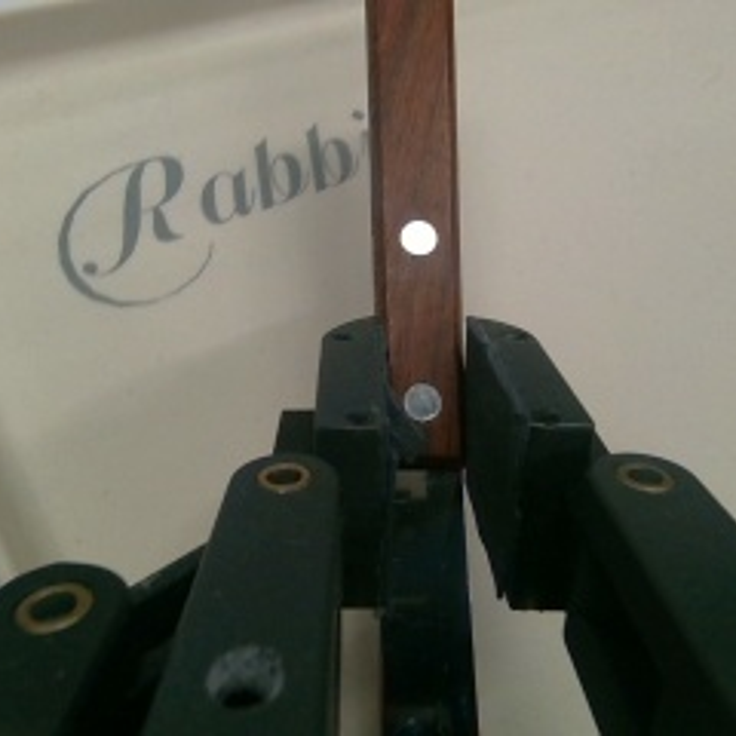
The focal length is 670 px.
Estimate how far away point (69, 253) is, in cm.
12.8
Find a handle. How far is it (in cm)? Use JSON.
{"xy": [415, 185], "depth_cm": 10.0}
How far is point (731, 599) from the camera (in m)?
0.056
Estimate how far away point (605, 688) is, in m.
0.069
